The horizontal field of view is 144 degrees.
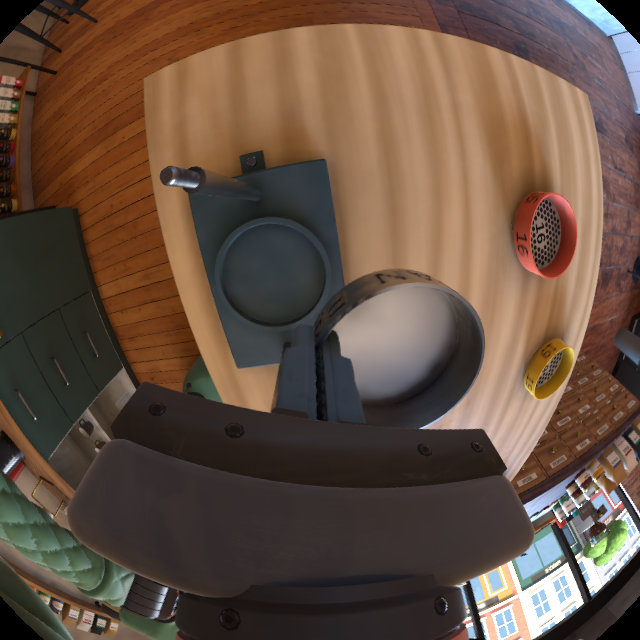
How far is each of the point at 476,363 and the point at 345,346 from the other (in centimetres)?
8.8

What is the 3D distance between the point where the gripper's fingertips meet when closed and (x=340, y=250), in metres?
0.132

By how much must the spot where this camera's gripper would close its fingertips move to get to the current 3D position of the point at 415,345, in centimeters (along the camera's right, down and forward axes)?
(6.9, 0.5, 1.3)

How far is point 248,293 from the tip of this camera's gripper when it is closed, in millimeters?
130

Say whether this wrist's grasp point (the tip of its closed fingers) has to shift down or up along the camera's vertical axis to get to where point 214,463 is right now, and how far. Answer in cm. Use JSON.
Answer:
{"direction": "down", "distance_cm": 1.7}

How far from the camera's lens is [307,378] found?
0.100 m

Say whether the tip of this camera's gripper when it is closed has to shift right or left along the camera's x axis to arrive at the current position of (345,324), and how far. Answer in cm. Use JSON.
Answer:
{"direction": "right", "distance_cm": 1.9}

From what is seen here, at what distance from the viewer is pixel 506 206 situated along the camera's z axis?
0.228 meters

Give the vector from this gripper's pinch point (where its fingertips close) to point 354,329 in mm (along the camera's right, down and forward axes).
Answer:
(25, -7, 6)

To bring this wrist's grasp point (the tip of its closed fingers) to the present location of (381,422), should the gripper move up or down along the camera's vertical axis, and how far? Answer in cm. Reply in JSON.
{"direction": "down", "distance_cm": 6.2}

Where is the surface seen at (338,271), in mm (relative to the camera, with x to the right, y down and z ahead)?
(18, -48, 247)

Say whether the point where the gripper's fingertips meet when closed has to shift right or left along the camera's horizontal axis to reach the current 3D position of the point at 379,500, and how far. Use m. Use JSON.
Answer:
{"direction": "right", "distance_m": 0.016}

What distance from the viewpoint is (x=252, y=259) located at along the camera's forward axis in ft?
0.786

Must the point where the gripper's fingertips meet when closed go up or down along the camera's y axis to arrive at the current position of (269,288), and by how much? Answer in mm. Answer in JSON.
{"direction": "up", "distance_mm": 44}

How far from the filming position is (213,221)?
0.222 metres

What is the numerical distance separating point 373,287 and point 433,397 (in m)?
0.106

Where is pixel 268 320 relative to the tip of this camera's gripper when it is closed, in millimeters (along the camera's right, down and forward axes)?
(-51, -12, 115)

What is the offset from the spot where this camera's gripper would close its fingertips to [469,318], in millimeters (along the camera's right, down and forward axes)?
(93, -13, -17)

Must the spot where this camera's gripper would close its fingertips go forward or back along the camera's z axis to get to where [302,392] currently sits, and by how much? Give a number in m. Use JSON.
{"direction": "back", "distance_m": 0.061}

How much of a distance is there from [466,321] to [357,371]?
8.1 cm
